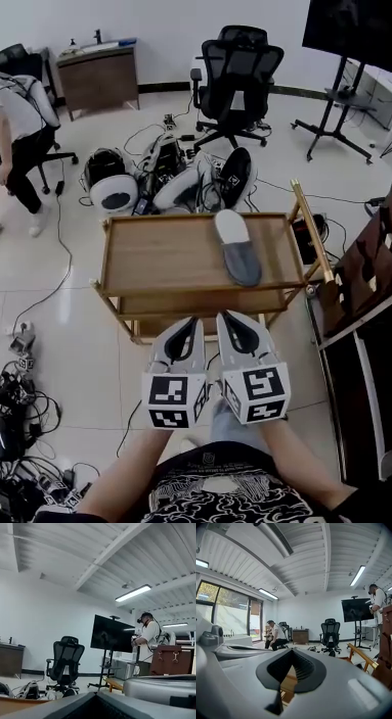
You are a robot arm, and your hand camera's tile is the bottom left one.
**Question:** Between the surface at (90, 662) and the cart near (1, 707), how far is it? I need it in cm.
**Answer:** 315cm.

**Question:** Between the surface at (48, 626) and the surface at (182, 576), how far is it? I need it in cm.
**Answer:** 369cm.

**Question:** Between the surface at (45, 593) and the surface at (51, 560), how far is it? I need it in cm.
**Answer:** 95cm.

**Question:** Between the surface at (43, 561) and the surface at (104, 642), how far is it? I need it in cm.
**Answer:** 255cm.

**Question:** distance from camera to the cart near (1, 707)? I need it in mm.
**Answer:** 258mm.

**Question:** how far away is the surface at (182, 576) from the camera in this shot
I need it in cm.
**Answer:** 223cm.

